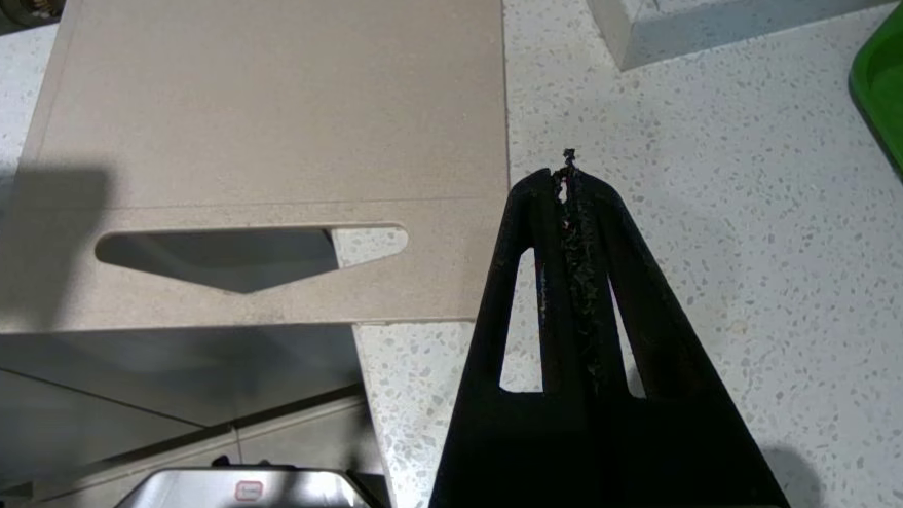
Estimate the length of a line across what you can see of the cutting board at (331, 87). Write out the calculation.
Real size ~ 25.0 cm
Opposite edges: (42, 87), (503, 87)
Apparent size = 503 - 42 = 461 px
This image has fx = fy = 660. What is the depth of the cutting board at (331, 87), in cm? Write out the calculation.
Depth = focal length * real size / apparent size = 660 * 25.0 / 461 = 35.8 cm
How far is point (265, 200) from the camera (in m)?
0.327
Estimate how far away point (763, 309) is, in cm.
29.9
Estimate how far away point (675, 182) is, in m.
0.330
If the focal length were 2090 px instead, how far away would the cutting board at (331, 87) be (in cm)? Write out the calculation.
Depth = focal length * real size / apparent size = 2090 * 25.0 / 461 = 113.3 cm
